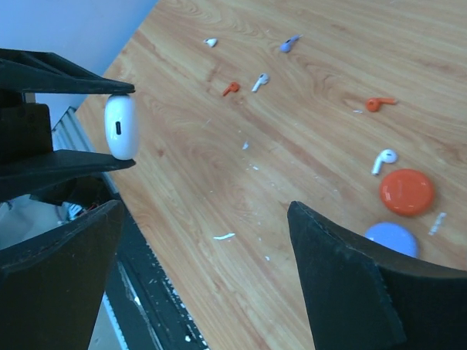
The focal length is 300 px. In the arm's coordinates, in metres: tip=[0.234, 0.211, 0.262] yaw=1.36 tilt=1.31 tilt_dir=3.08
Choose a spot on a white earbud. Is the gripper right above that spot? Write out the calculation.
White earbud: at (388, 156)
Spot straight below the gripper: (320, 259)
Error right in the image ≈ 0.093 m
Error up in the image ≈ 0.104 m
Image right, in the arm's axes = (cos(yaw), sin(yaw)) = (cos(1.36), sin(1.36)) = (0.209, 0.978)
Image up, in the arm's axes = (-sin(yaw), cos(yaw)) = (-0.978, 0.209)
Move = error right × image right + error up × image up = 0.093 × (0.209, 0.978) + 0.104 × (-0.978, 0.209) = (-0.082, 0.113) m
Target = tip + move = (0.234, 0.211) + (-0.082, 0.113) = (0.152, 0.324) m
Distance to move = √((-0.082)² + 0.113²) = 0.140 m
Lined up (within 0.02 m)? 0.140 ≥ 0.02, so no
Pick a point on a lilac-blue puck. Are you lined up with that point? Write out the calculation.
Lilac-blue puck: at (390, 235)
Spot straight below the gripper: (320, 259)
Error right in the image ≈ 0.078 m
Error up in the image ≈ 0.017 m
Image right, in the arm's axes = (cos(yaw), sin(yaw)) = (cos(1.36), sin(1.36)) = (0.209, 0.978)
Image up, in the arm's axes = (-sin(yaw), cos(yaw)) = (-0.978, 0.209)
Move = error right × image right + error up × image up = 0.078 × (0.209, 0.978) + 0.017 × (-0.978, 0.209) = (0.000, 0.080) m
Target = tip + move = (0.234, 0.211) + (0.000, 0.080) = (0.234, 0.291) m
Distance to move = √(0.000² + 0.080²) = 0.080 m
Lined up (within 0.02 m)? 0.080 ≥ 0.02, so no
